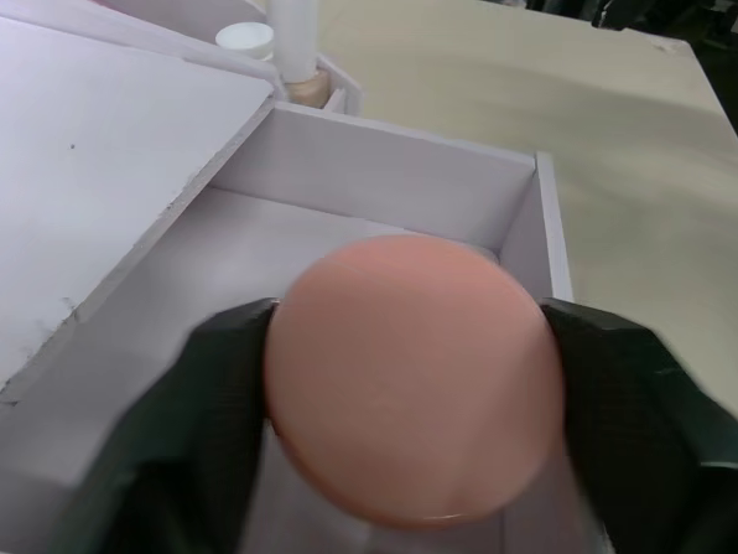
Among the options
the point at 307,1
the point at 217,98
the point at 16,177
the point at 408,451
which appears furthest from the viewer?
the point at 307,1

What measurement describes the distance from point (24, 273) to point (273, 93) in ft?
0.31

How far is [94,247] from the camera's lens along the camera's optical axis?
0.350 feet

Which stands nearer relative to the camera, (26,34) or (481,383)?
(481,383)

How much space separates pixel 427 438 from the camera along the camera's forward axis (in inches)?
2.89

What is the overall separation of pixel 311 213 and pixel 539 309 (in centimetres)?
11.5

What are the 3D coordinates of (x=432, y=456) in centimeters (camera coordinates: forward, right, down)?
(7.2, 0.9, 2.6)

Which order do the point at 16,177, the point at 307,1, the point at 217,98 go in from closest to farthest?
the point at 16,177 → the point at 217,98 → the point at 307,1

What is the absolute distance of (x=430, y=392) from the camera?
0.08 metres

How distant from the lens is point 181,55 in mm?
161

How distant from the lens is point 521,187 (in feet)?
0.56

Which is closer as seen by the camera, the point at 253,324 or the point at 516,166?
the point at 253,324

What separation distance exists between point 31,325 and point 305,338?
54 millimetres

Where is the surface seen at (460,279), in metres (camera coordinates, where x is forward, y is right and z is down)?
(0.088, 0.016, 0.000)

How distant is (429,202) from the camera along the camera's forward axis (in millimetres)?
179

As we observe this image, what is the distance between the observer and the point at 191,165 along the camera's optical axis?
0.429ft

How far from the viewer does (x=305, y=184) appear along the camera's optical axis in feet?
0.59

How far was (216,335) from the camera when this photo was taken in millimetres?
75

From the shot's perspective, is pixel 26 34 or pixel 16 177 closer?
pixel 16 177

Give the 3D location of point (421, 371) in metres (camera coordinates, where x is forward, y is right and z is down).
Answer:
(0.079, 0.008, 0.015)

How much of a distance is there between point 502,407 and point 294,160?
0.12 metres

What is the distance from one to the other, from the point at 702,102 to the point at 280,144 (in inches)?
18.32

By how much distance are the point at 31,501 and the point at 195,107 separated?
116 mm
